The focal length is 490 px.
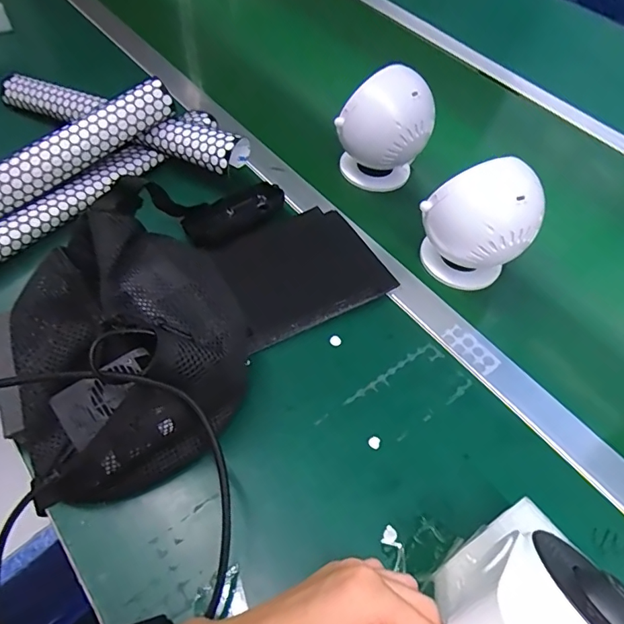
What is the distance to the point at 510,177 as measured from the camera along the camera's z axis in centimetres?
42.6

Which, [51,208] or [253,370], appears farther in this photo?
[51,208]

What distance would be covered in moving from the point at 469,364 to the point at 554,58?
889 millimetres

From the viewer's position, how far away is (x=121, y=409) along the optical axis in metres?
0.336

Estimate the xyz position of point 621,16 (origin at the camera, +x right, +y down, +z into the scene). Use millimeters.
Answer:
(591, -563, 955)

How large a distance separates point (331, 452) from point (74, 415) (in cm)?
19.6

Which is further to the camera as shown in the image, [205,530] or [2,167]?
[2,167]

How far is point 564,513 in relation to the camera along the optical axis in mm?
375

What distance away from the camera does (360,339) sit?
457mm

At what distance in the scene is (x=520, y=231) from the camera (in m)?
0.436

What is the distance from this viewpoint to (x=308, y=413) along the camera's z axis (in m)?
0.408

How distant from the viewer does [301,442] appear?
393 mm

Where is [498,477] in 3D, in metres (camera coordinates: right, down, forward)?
(0.149, 0.132, 0.384)

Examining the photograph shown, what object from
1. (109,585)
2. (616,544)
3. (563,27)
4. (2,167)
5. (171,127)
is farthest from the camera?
(563,27)

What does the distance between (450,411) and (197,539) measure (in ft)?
0.756

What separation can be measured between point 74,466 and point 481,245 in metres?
0.376

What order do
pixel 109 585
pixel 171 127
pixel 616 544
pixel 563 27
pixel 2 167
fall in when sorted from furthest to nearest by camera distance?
1. pixel 563 27
2. pixel 171 127
3. pixel 2 167
4. pixel 616 544
5. pixel 109 585

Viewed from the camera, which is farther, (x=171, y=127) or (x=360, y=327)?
(x=171, y=127)

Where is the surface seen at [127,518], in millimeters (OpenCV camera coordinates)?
(-136, 152, 351)

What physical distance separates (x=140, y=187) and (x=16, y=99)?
10.47 inches

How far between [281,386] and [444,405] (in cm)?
14.4

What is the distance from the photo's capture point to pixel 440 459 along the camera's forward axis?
0.393 m

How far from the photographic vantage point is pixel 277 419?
39.9 centimetres
